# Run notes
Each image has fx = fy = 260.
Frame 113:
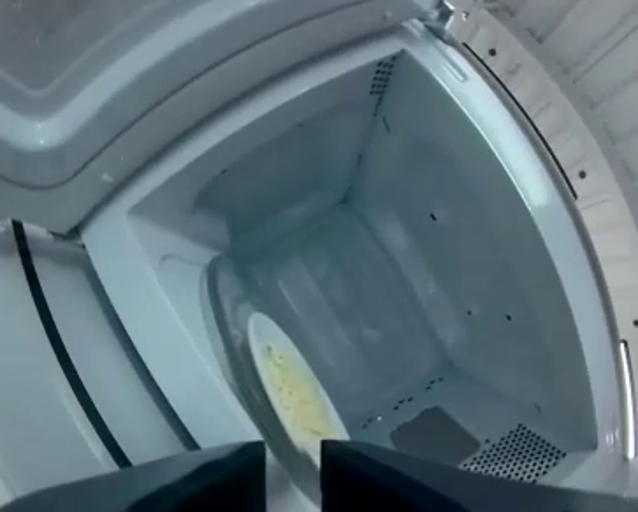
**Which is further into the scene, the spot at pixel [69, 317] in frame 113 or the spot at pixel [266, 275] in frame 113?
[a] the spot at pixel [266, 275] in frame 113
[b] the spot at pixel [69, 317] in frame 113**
[a] the spot at pixel [266, 275] in frame 113

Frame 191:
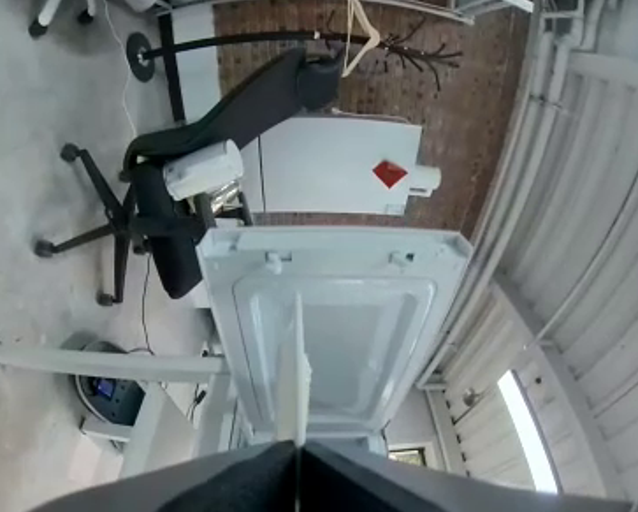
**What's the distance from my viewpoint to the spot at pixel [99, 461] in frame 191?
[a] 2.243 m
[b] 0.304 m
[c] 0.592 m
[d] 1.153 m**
[c] 0.592 m

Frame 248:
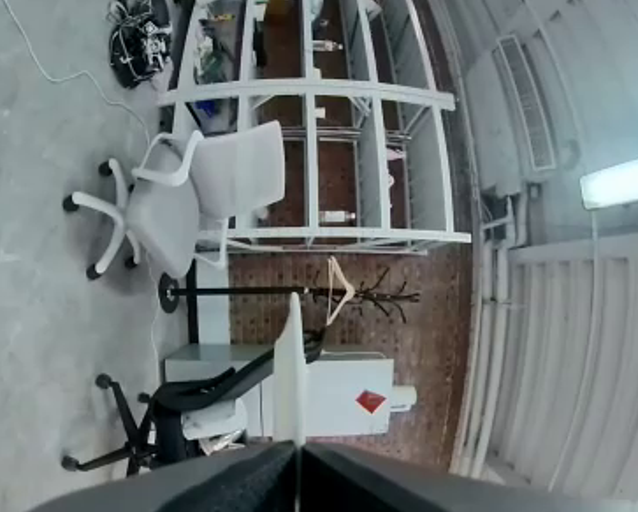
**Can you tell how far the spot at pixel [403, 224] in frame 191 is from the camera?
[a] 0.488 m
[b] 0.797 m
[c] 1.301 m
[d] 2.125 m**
[d] 2.125 m

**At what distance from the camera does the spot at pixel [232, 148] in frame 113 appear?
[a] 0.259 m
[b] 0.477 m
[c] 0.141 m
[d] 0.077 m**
[c] 0.141 m

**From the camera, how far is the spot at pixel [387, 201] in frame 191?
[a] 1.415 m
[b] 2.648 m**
[a] 1.415 m

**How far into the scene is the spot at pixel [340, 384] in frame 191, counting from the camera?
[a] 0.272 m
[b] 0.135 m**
[a] 0.272 m

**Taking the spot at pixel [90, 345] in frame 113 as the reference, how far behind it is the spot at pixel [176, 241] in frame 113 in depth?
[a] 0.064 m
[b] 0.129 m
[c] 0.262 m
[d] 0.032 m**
[a] 0.064 m

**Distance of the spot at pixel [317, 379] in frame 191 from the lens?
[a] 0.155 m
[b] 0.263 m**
[b] 0.263 m

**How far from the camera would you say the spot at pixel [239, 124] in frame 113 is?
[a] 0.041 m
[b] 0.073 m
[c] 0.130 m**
[c] 0.130 m

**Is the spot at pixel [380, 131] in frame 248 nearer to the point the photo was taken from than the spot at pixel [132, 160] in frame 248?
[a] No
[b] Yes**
[a] No

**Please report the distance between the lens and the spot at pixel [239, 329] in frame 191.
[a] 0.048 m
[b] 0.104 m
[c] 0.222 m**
[c] 0.222 m

